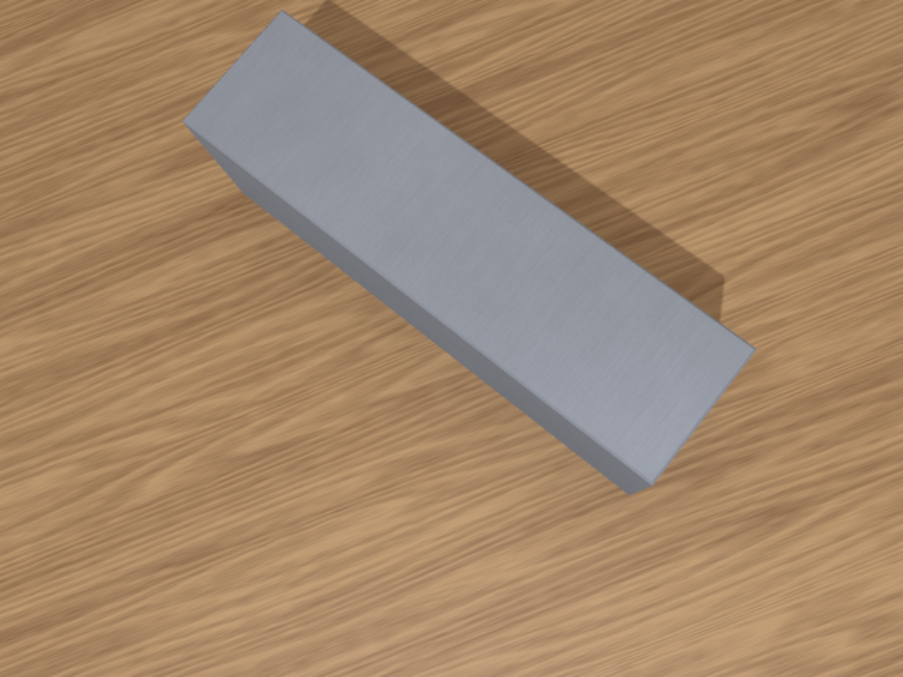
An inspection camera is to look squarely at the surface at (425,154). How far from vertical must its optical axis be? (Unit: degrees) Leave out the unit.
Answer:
0
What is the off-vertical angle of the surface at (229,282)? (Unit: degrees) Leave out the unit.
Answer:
90
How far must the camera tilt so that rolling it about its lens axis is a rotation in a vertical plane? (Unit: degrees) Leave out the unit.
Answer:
76
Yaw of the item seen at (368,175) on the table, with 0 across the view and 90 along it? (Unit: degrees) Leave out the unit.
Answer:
39
